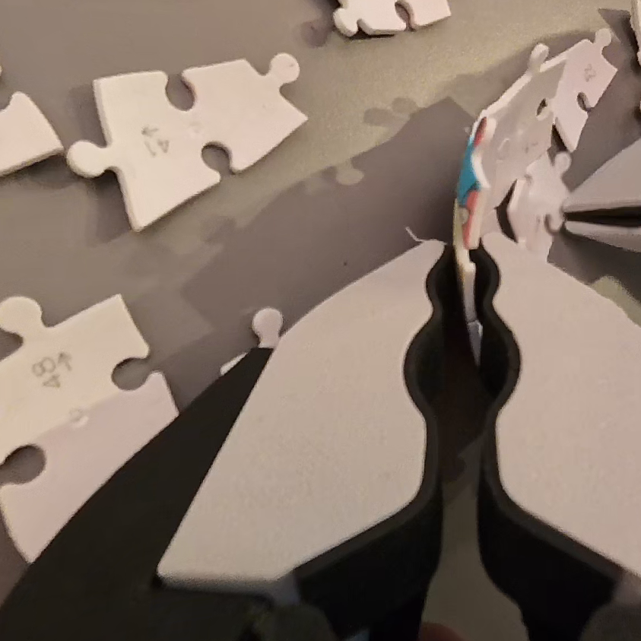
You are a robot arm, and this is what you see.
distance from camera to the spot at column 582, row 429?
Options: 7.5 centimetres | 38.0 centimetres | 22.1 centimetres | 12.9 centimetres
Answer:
7.5 centimetres
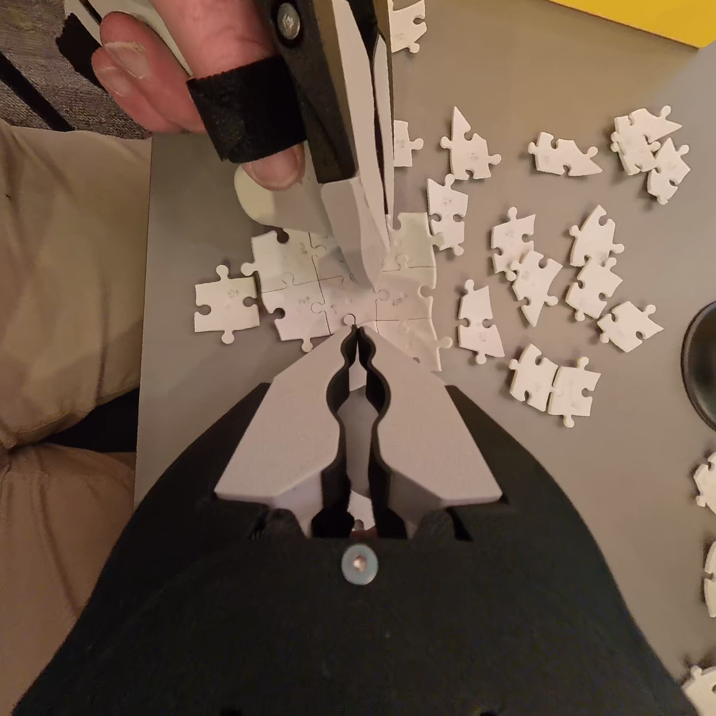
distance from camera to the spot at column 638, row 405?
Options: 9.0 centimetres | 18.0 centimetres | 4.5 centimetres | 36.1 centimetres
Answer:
18.0 centimetres
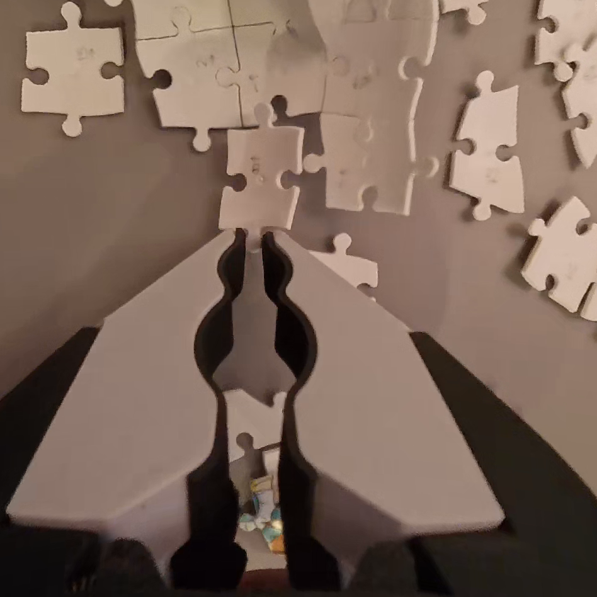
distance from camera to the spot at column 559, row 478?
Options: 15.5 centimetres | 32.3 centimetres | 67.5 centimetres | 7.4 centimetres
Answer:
7.4 centimetres
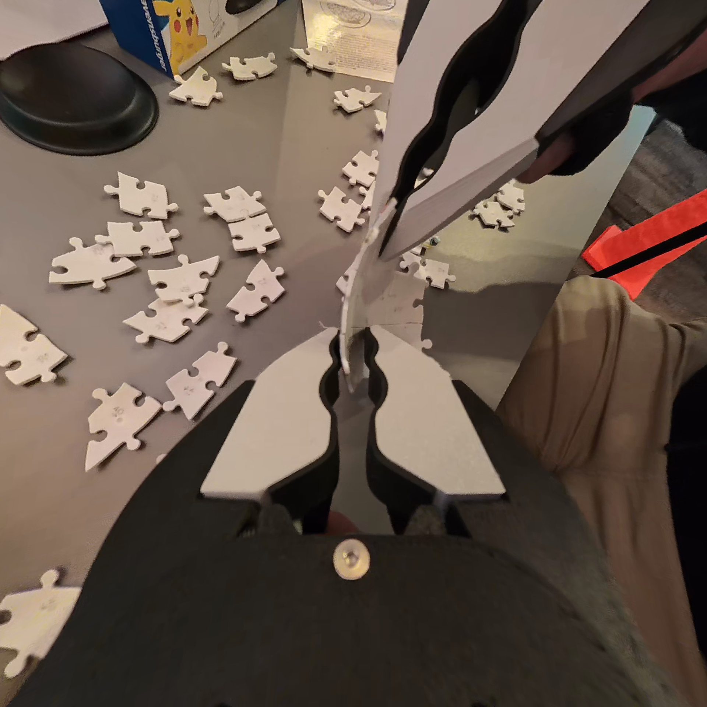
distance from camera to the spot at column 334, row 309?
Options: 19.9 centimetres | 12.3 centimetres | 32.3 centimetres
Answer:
19.9 centimetres
